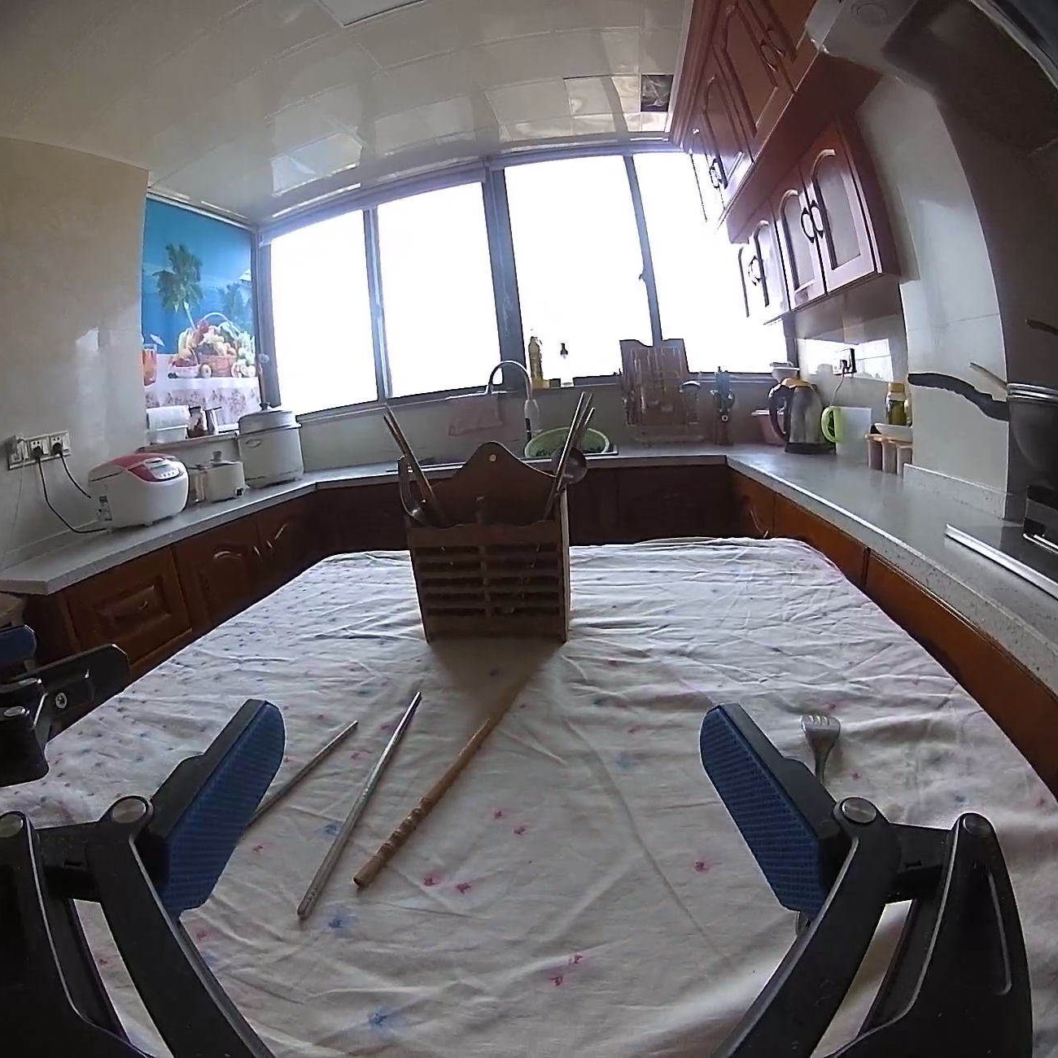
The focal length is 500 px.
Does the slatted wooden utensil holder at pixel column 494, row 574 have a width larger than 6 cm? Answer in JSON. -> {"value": true}
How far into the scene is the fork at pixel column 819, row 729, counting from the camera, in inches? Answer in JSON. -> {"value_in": 10.2}
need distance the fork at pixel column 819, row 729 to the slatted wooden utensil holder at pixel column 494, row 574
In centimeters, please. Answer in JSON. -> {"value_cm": 30.9}
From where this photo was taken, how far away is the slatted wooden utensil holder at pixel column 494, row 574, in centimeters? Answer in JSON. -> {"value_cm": 46.6}
